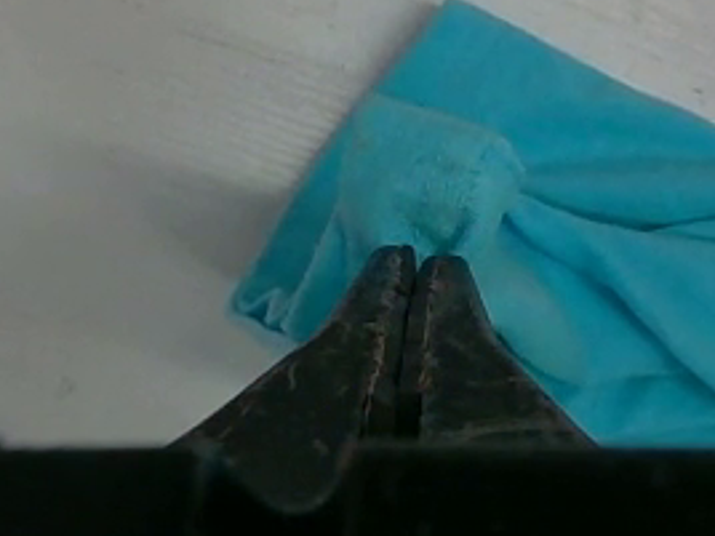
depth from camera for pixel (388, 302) 12.2cm
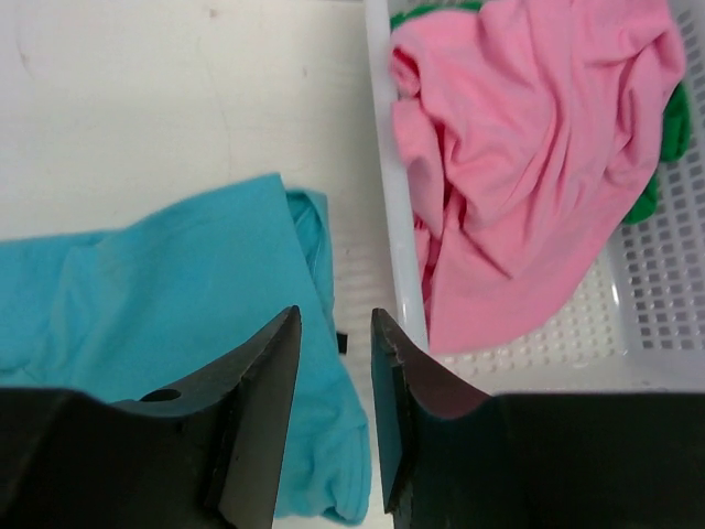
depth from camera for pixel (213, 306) 27.6cm
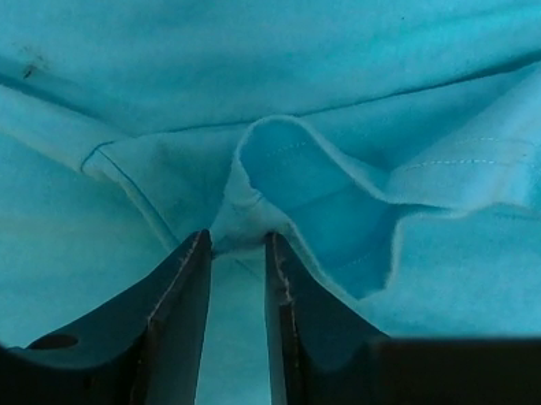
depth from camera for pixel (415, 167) 15.2cm
